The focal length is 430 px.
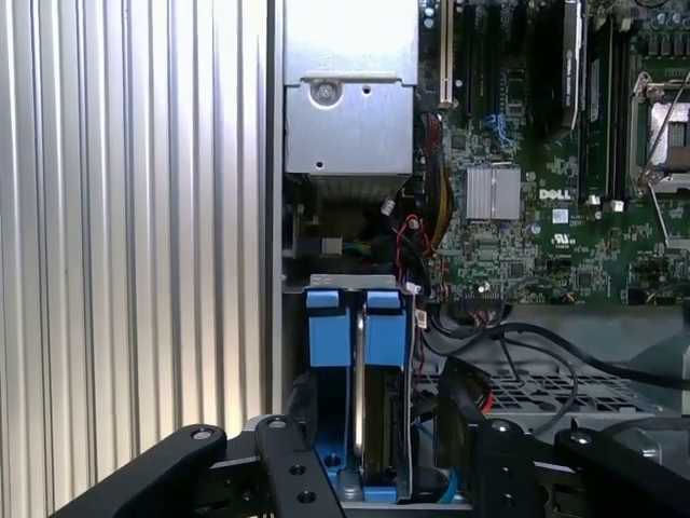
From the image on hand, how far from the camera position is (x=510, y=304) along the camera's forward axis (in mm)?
370

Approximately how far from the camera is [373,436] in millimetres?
230

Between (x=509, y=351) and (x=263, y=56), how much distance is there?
1.103 feet

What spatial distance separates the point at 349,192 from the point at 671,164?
0.28m

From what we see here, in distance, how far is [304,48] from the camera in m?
0.21

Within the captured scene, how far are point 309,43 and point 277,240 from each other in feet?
0.32

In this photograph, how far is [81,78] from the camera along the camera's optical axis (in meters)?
0.37

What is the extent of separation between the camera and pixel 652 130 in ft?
1.16

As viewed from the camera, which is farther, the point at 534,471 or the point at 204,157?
the point at 204,157

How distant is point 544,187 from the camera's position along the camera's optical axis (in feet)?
1.17

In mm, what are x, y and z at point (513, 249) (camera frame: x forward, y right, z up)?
(359, 143, 13)

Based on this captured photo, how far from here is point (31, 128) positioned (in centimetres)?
37.2

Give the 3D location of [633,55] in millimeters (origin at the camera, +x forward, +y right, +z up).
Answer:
(350, 240, 174)

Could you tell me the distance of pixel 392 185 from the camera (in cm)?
24.7

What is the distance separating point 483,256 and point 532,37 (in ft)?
0.60

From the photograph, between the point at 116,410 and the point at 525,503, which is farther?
the point at 116,410

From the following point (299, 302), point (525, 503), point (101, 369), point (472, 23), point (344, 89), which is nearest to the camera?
point (525, 503)

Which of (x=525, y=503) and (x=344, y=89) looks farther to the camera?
(x=344, y=89)

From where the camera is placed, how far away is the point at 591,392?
1.074 feet

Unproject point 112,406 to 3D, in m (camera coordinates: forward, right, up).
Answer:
(0.380, -0.208, -0.127)

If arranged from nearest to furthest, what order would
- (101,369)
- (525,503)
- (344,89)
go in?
(525,503), (344,89), (101,369)

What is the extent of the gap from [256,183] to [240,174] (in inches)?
0.62

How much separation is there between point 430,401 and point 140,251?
27.6 centimetres
